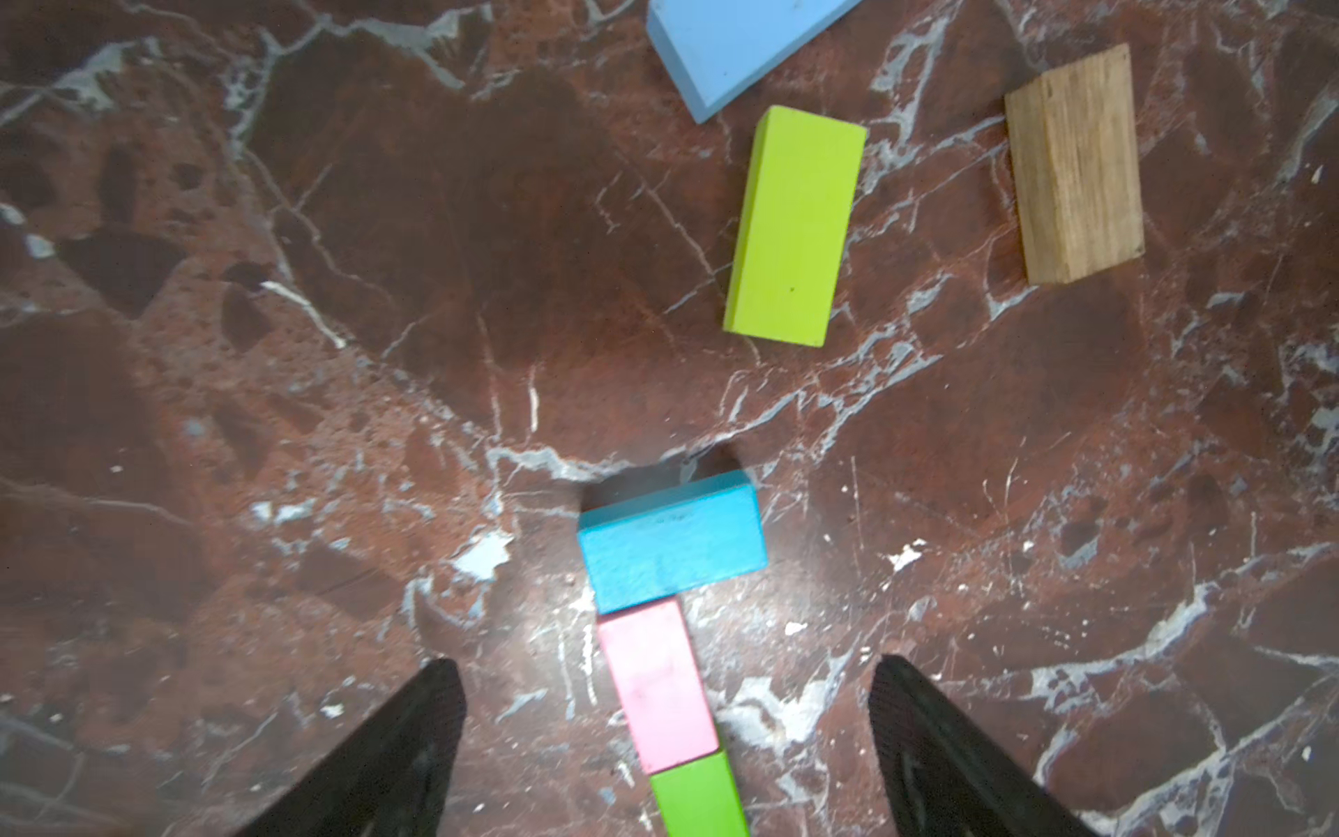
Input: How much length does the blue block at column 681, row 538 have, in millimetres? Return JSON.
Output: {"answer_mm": 59}
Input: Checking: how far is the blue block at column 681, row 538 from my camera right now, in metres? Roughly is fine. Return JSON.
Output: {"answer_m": 0.15}
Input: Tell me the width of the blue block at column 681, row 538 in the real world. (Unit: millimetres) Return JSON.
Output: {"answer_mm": 32}
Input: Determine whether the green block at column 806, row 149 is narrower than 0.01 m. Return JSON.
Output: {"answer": false}
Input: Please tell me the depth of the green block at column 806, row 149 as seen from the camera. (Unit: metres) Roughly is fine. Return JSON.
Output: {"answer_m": 0.14}
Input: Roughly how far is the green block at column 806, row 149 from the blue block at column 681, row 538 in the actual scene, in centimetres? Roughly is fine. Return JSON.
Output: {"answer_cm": 12}
